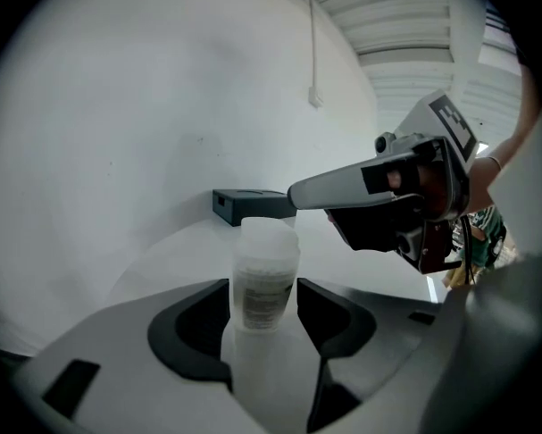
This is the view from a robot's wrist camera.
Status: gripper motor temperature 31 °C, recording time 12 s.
**Question:** Need depth of point x=253, y=154 from the camera. Answer in cm. Round it. Tell me briefly.
**Answer:** 44 cm.

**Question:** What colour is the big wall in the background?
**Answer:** White or pale grey

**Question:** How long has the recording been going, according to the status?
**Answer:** The recording time is 12 seconds.

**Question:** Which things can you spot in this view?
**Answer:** I can see a translucent white container between gripper jaws, a dark box, another hand-held gripper device, part of a person's arm and a white wall.

**Question:** In the actual world, the point at pixel x=265, y=286 is how far from point x=252, y=172? Answer in cm. Round it. Tell me briefly.
**Answer:** roughly 44 cm

**Question:** From this vantage point, how far off is point x=279, y=102? Answer in cm. Round it. Tell me briefly.
**Answer:** 43 cm from the camera.

**Question:** How far is the point at pixel x=265, y=286 from me, looking through this camera? Answer in cm. Round it. Tell me briefly.
**Answer:** Roughly 7 cm from the viewpoint.

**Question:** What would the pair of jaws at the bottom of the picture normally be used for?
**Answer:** They are normally used for gripping and holding objects.

